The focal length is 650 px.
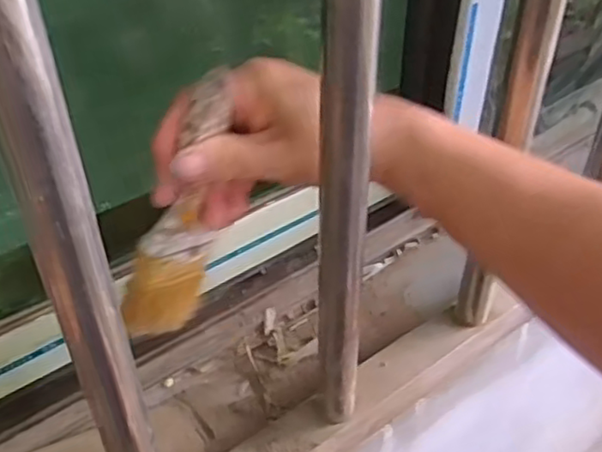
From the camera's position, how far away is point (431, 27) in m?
0.47

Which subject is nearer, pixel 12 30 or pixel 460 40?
pixel 12 30

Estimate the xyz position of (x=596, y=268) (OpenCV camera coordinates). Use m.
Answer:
(0.127, 0.018, 0.283)

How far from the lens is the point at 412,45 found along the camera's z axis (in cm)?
49.4

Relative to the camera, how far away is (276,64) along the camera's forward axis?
0.999 feet

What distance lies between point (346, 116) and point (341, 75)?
0.059ft

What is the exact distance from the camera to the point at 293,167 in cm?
30.1

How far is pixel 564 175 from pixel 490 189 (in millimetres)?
32

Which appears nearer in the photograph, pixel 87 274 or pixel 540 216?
pixel 87 274

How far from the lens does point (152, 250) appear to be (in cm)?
34.3

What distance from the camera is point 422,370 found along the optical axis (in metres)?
0.42

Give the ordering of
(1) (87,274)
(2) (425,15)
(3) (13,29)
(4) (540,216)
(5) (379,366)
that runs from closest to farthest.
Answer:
(3) (13,29), (1) (87,274), (4) (540,216), (5) (379,366), (2) (425,15)

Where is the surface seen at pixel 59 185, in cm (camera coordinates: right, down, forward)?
(-7.2, -1.2, 19.4)

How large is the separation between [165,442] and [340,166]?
239 millimetres

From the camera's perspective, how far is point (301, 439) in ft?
1.26

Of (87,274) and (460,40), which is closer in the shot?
(87,274)

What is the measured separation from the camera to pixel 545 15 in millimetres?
308

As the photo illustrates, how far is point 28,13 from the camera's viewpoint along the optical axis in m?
0.16

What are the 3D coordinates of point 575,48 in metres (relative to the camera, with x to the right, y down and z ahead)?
(0.250, -0.162, 0.596)

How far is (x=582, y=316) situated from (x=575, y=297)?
0.01m

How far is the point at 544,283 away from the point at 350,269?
0.09 metres

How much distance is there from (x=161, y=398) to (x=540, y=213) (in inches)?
10.85

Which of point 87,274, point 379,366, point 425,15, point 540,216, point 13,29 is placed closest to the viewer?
point 13,29
